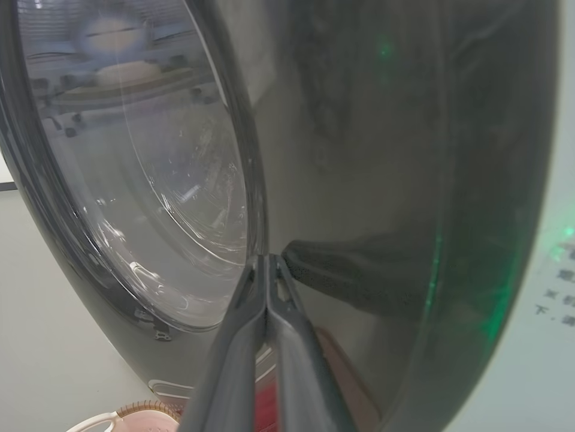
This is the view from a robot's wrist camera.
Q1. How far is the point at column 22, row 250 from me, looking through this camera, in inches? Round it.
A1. 30 inches

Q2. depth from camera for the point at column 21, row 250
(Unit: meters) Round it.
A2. 0.77 meters

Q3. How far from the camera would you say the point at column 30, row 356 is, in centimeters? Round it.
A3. 52 centimeters

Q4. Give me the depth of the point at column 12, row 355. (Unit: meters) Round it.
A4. 0.52 meters

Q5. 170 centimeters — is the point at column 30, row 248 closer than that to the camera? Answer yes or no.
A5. Yes

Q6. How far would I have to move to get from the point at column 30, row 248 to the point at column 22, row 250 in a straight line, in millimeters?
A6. 21 millimeters

